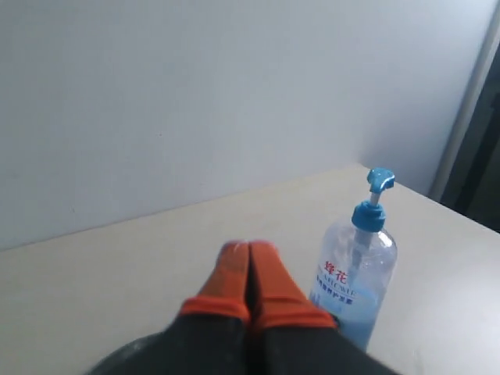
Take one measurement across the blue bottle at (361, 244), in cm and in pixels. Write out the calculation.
Actual span ≈ 18.5 cm
Edge pixels: (337, 319), (386, 170)
Span in the image = √((386 − 337)² + (319 − 170)²) = 157 px
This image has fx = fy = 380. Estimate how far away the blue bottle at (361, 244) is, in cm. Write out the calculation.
Distance = focal length × actual span / span in the image = 380 × 18.5 / 157 = 44.8 cm
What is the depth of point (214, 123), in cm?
75.1
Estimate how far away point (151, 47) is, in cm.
61.5
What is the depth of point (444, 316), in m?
0.604
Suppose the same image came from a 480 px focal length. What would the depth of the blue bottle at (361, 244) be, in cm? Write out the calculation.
Distance = focal length × actual span / span in the image = 480 × 18.5 / 157 = 56.6 cm
